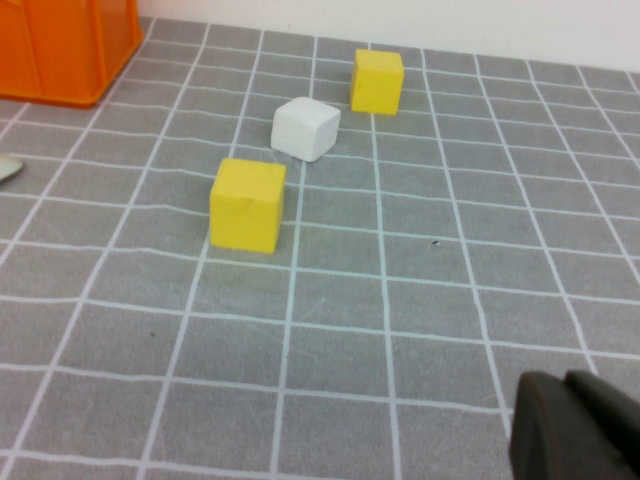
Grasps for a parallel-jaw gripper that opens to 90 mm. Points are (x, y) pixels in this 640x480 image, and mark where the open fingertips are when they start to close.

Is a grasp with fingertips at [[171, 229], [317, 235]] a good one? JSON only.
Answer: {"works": true}

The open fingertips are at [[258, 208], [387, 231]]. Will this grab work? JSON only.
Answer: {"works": false, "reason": "finger_hits_object"}

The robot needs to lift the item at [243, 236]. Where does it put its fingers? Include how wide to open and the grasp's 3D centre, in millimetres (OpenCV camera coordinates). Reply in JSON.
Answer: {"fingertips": [[196, 211], [298, 224]], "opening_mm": 58, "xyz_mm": [-40, -20, 341]}

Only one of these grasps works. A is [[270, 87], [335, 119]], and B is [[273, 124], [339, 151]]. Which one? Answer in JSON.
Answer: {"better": "B", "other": "misses"}

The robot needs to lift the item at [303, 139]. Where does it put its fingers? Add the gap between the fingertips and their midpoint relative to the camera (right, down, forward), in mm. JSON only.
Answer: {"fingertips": [[268, 124], [343, 151]], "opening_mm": 59, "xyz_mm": [-9, -80, 419]}

